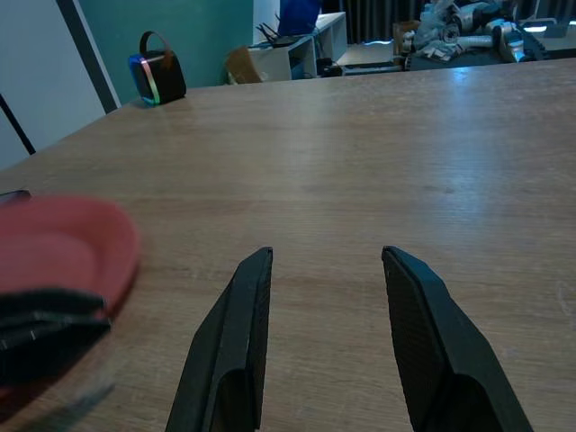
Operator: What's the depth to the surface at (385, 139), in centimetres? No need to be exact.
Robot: 38 cm
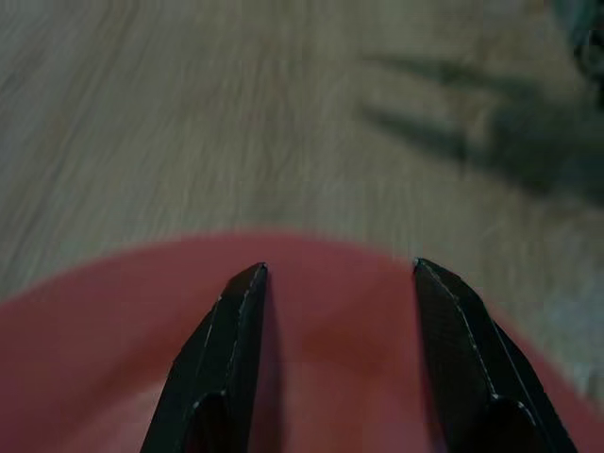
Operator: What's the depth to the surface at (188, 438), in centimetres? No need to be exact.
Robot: 6 cm
